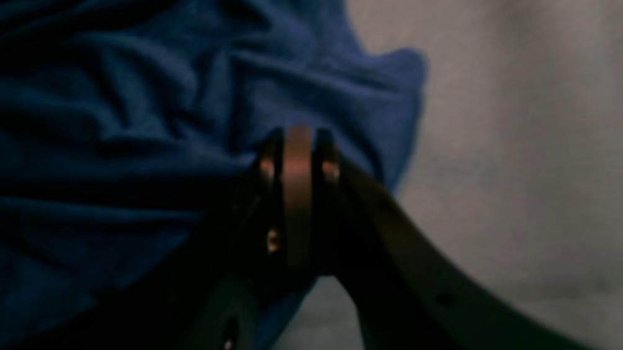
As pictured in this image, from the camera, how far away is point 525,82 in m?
0.151

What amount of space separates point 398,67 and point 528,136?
0.064 meters

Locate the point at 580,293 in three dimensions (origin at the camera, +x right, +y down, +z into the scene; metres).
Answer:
(0.108, 0.048, 0.136)

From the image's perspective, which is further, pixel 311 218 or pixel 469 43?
pixel 469 43

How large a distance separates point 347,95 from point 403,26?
0.167ft

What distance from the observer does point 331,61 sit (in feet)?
0.494

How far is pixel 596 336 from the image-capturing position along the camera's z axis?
0.133 metres

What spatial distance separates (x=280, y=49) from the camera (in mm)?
153

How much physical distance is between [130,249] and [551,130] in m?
0.191

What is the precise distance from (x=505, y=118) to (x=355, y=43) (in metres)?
0.076

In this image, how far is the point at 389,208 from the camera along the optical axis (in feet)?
0.261

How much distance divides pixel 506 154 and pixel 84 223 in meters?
0.190

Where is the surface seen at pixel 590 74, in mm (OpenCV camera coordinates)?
(122, -44, 148)

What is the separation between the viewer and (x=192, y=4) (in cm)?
17.1

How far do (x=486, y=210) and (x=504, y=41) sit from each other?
7.8 centimetres

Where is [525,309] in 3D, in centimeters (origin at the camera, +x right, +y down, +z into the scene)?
(8.7, 5.5, 13.8)

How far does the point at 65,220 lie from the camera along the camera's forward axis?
0.152 m

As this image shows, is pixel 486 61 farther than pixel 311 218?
Yes

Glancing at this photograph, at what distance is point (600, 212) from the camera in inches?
5.50

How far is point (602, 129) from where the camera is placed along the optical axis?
0.474 ft

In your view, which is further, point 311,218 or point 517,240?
point 517,240
